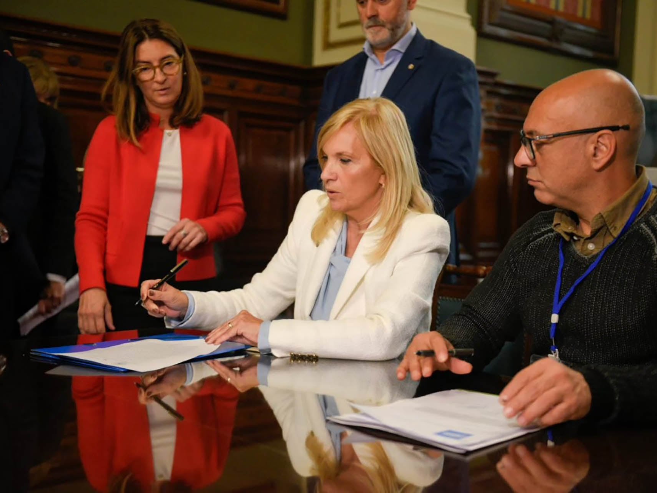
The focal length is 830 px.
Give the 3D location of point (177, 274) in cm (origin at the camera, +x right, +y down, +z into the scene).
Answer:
(-46, 9, 251)

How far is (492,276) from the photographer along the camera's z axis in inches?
68.8

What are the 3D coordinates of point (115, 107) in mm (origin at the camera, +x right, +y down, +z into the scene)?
(-665, -435, 2596)

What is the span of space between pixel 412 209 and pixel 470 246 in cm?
283

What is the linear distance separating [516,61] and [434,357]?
433 cm

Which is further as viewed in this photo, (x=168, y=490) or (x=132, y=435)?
(x=132, y=435)

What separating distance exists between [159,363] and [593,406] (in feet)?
2.67

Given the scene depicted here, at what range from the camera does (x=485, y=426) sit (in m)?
1.13

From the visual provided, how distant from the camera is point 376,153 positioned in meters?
2.12

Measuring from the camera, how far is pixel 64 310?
3.47m

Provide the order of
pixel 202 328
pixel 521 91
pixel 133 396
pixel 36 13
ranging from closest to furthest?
pixel 133 396, pixel 202 328, pixel 36 13, pixel 521 91

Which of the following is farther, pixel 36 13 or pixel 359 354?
pixel 36 13

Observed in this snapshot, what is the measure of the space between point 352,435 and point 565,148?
2.45 feet

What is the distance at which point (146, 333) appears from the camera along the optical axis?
79.9 inches

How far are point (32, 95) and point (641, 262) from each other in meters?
2.01

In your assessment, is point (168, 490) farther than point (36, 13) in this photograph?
No

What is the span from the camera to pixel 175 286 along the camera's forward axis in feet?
8.36

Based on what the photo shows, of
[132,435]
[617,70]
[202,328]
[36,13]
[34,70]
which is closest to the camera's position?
[132,435]

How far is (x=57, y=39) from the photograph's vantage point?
376 cm

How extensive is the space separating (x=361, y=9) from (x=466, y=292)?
1.24m

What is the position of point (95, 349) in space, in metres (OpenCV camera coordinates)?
(-0.48, 0.21, 1.72)

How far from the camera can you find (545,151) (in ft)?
5.14

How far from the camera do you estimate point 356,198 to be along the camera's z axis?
2.08 m
